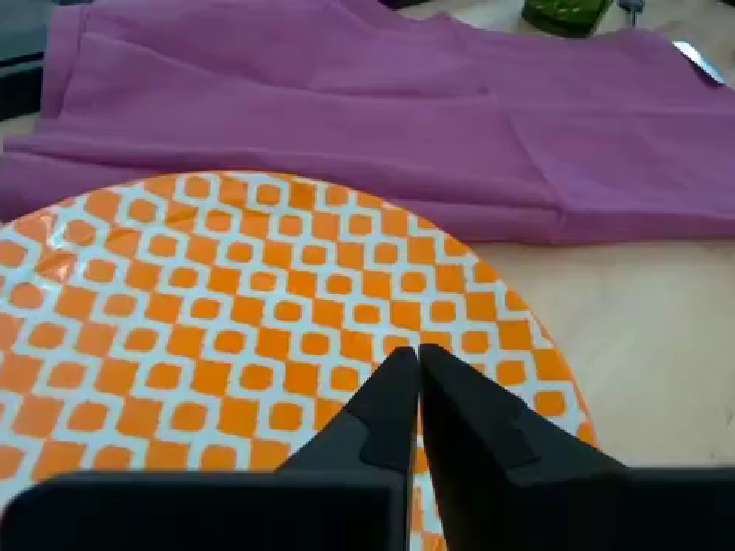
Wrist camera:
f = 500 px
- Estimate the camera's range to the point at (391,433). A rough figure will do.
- ~6 cm
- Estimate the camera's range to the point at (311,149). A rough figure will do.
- ~26 cm
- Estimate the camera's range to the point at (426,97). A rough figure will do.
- ~31 cm
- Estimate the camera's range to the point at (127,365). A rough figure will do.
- ~16 cm
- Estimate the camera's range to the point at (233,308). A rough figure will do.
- ~18 cm
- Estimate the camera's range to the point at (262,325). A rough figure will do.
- ~18 cm
